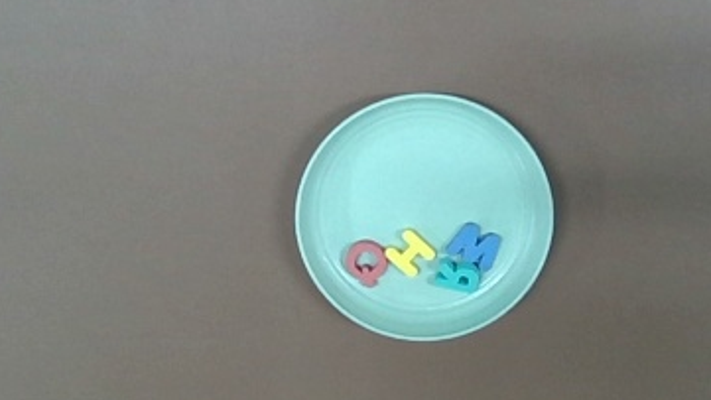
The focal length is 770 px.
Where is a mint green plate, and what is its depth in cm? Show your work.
Pixel: (428, 166)
Opposite edges: (296, 217), (552, 217)
Apparent span = 552 - 296 = 256 px
Real span ~ 19.9 cm
Depth = focal length * real span / apparent span = 770 * 19.9 / 256 = 59.9 cm
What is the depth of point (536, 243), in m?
0.602
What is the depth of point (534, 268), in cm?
59.9
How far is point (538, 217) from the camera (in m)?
0.597
